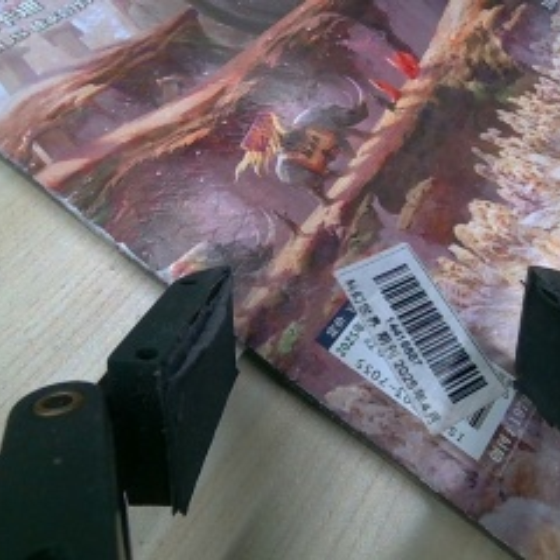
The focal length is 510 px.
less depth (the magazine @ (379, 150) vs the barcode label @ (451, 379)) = the barcode label
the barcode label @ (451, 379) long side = 4.1 cm
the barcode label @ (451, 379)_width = 1.8 cm
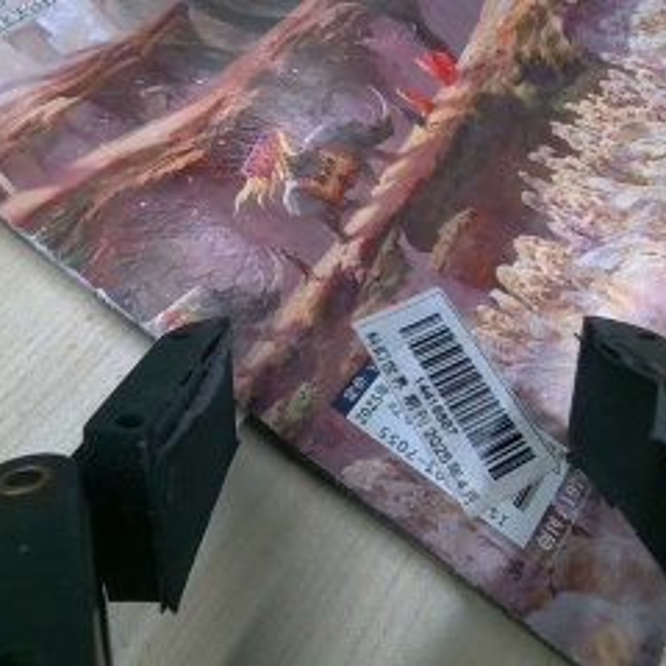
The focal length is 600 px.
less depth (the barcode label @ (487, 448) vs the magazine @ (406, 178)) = the barcode label
